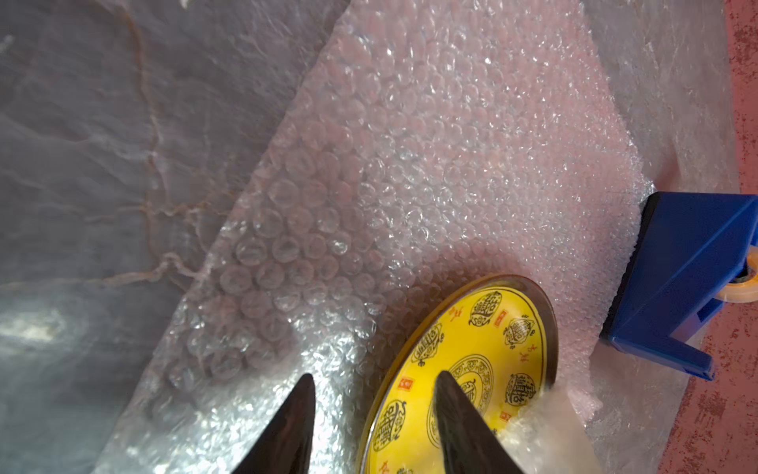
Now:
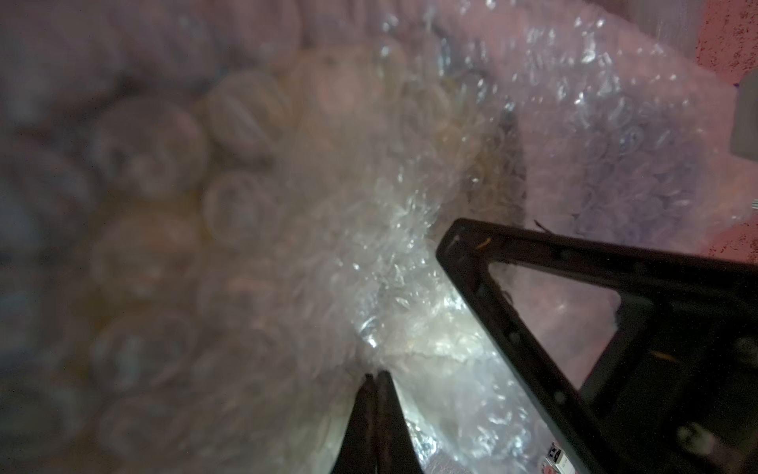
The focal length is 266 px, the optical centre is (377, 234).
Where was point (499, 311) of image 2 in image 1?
moved
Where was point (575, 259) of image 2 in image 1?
moved
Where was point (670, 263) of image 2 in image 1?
moved
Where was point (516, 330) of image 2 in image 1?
moved
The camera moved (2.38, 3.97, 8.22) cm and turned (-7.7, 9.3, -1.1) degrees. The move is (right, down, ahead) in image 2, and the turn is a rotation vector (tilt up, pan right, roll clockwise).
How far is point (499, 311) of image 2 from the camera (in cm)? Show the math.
Match in image 1: it moved, so can't triangulate
Estimated depth ≈ 8.1 cm
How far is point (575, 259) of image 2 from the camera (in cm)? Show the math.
Match in image 1: it moved, so can't triangulate
Estimated depth ≈ 7.8 cm
